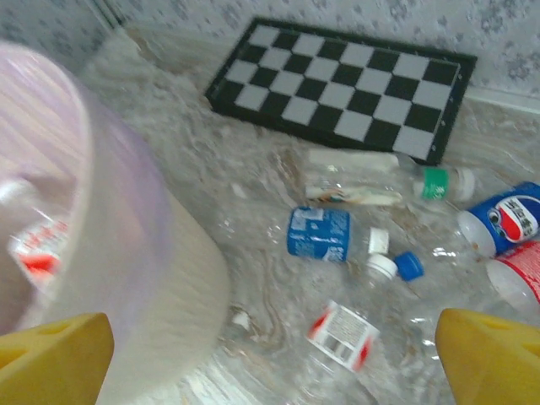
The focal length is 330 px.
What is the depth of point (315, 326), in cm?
34.2
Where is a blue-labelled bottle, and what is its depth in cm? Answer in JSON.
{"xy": [319, 234], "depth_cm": 37.0}
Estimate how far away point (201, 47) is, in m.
0.621
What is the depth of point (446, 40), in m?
0.455
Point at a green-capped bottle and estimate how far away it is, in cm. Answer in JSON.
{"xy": [380, 184], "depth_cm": 40.3}
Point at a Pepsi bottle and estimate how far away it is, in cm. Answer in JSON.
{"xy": [506, 218], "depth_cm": 34.2}
